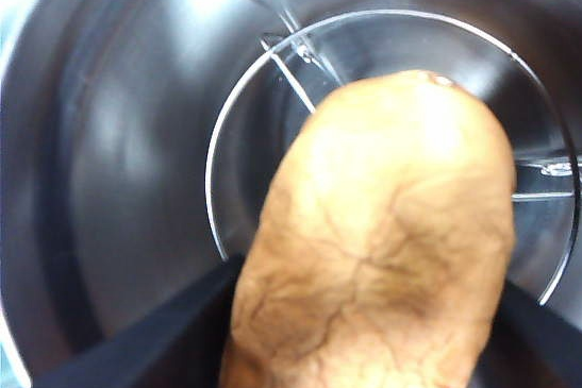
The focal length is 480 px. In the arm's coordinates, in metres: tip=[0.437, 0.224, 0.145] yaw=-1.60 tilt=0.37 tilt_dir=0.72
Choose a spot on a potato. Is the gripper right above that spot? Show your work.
Potato: at (372, 252)
Where the gripper would land: (352, 268)
Error right in the image: about 0.013 m
Error up in the image: about 0.018 m
Image right, in the arm's axes = (cos(yaw), sin(yaw)) = (cos(-1.60), sin(-1.60)) = (-0.029, -1.000)
Image up, in the arm's axes = (-sin(yaw), cos(yaw)) = (1.000, -0.029)
Move = error right * image right + error up * image up = 0.013 * (-0.029, -1.000) + 0.018 * (1.000, -0.029) = (0.018, -0.014) m
New position = tip + move = (0.437, 0.224) + (0.018, -0.014) = (0.455, 0.210) m
Length of the move = sqrt(0.018^2 + (-0.014)^2) = 0.023 m
Lined up (within 0.02 m)? 0.023 >= 0.02, so no
